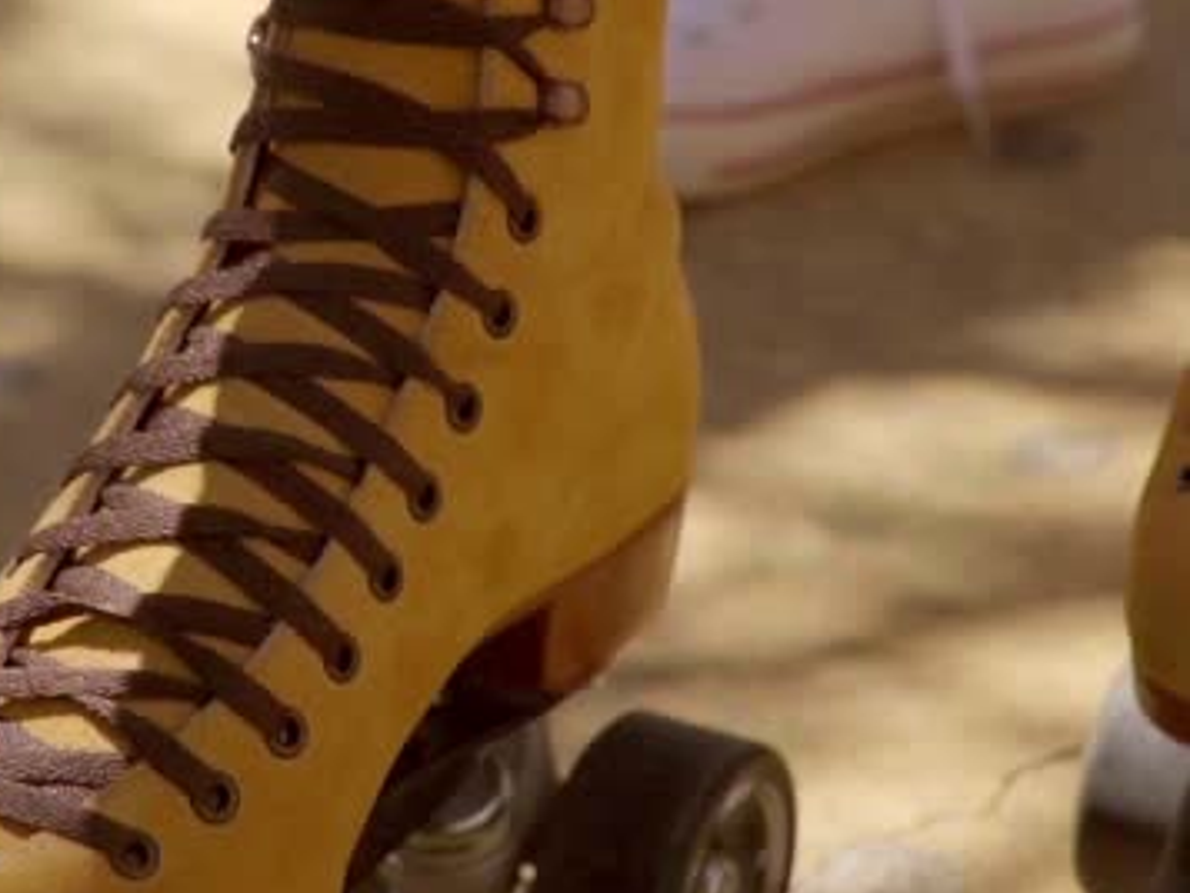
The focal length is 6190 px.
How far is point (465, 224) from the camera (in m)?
1.25
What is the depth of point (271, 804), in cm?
121.0
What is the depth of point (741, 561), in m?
1.46
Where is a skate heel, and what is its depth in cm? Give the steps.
Pixel: (585, 618)
Opposite edges: (495, 688), (681, 521)
Size in pixels = sqrt((681 - 495)^2 + (688 - 521)^2) = 250 px
Physical size ≈ 5.2 cm
Distance = focal length * physical size / size in pixels = 6190 * 5.2 / 250 = 128.8 cm
